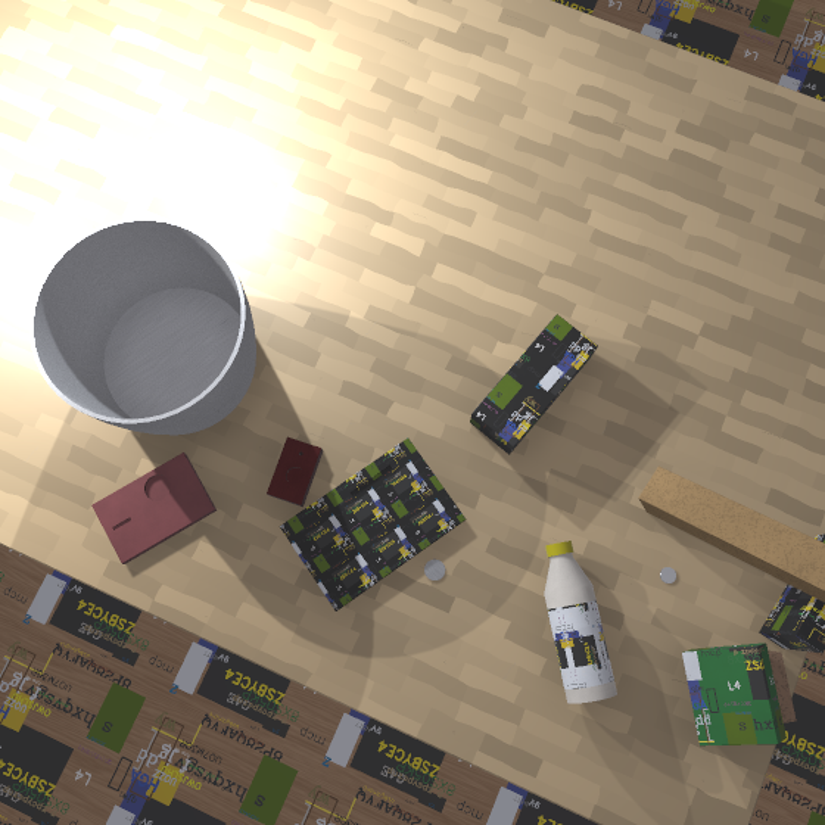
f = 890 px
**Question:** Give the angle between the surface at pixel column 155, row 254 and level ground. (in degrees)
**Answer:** Around 83°

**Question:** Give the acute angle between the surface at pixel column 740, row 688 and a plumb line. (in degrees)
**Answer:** Around 54°

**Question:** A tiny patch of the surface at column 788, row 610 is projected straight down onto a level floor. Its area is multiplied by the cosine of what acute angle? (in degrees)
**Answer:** Around 90°

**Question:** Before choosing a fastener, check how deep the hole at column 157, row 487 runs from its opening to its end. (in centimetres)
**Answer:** Around 0.5 centimeters

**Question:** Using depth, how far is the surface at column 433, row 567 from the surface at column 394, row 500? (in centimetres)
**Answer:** Around 9.1 centimeters

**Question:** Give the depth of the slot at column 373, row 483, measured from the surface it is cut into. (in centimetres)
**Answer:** Around 0.4 centimeters

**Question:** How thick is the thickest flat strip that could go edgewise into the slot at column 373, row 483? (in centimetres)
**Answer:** Around 1.3 centimeters

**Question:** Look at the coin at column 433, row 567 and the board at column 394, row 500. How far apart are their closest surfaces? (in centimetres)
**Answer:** Around 1.4 centimeters

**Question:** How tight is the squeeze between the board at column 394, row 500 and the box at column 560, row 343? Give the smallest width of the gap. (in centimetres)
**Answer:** Around 7.2 centimeters

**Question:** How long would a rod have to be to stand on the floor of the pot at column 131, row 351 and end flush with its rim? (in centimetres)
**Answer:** Around 15.7 centimeters

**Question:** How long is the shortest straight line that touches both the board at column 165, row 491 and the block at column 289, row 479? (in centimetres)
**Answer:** Around 6.3 centimeters

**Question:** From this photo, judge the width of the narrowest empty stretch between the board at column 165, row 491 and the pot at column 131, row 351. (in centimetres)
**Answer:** Around 2.1 centimeters

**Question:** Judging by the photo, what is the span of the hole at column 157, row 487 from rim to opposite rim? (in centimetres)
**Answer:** Around 3.1 centimeters

